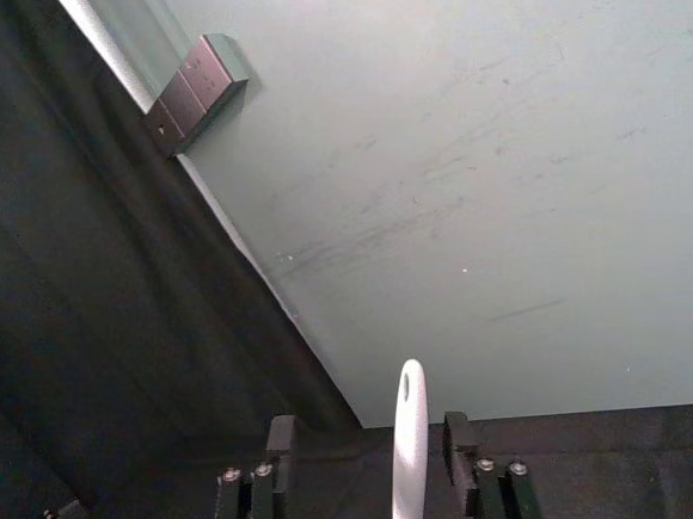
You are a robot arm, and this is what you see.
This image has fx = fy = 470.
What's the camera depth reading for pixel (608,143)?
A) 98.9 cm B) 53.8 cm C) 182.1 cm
B
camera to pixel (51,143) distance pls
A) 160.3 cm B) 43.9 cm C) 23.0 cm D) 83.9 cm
D
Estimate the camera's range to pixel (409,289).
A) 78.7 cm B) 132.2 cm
A
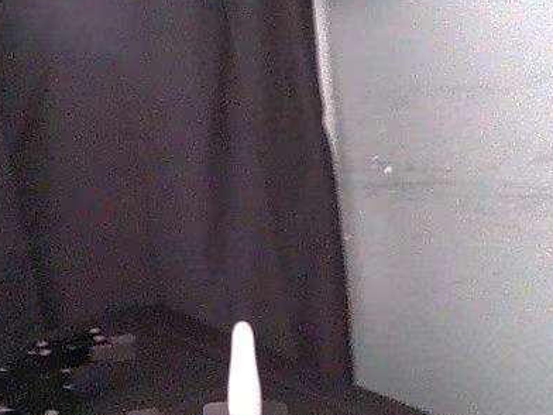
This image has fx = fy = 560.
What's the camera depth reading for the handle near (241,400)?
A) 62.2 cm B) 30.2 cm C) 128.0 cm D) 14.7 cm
D
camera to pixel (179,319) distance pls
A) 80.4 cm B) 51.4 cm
A
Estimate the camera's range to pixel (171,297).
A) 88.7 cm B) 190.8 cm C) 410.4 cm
A
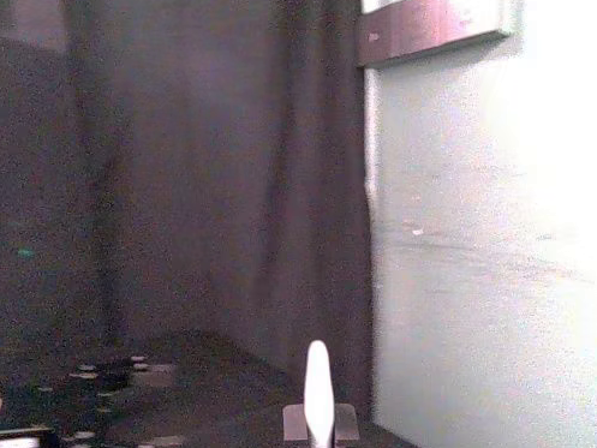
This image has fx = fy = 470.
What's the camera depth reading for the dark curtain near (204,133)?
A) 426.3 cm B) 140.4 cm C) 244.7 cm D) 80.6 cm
D
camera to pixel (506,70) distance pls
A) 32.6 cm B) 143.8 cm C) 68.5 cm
C
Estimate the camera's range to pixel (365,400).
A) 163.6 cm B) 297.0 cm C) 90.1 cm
C
